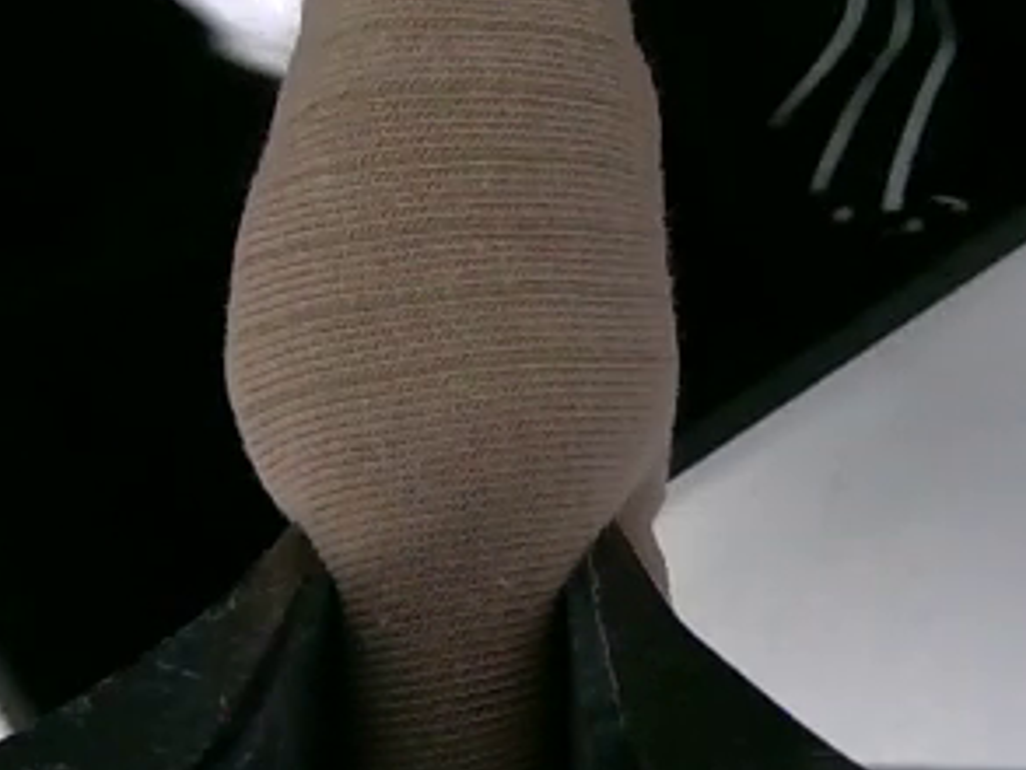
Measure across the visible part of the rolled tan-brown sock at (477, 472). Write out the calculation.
Actual size ≈ 3.8 cm
Edge pixels: (257, 472), (663, 472)
Size in pixels = 663 − 257 = 406 px
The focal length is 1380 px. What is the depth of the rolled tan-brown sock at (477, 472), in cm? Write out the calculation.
Depth = focal length × actual size / size in pixels = 1380 × 3.8 / 406 = 12.9 cm
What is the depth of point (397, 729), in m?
0.119
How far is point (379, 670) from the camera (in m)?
0.119
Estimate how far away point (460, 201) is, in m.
0.122
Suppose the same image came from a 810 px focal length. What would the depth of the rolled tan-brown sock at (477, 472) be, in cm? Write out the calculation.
Depth = focal length × actual size / size in pixels = 810 × 3.8 / 406 = 7.6 cm
